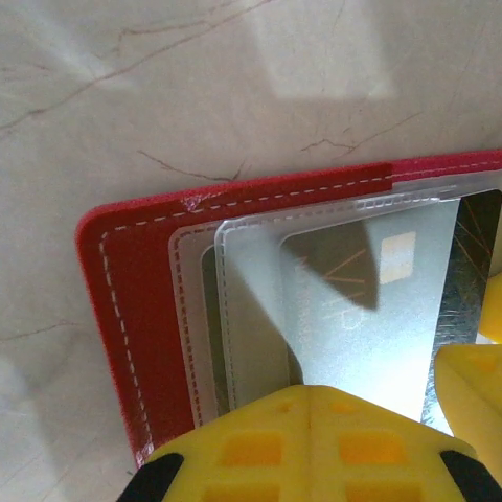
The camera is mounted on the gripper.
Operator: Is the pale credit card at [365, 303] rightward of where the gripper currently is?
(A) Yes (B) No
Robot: A
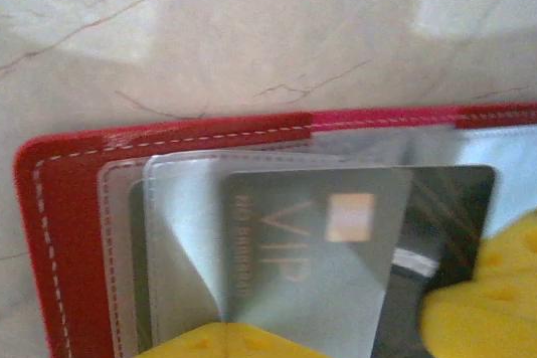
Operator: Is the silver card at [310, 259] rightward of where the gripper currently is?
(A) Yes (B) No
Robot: A
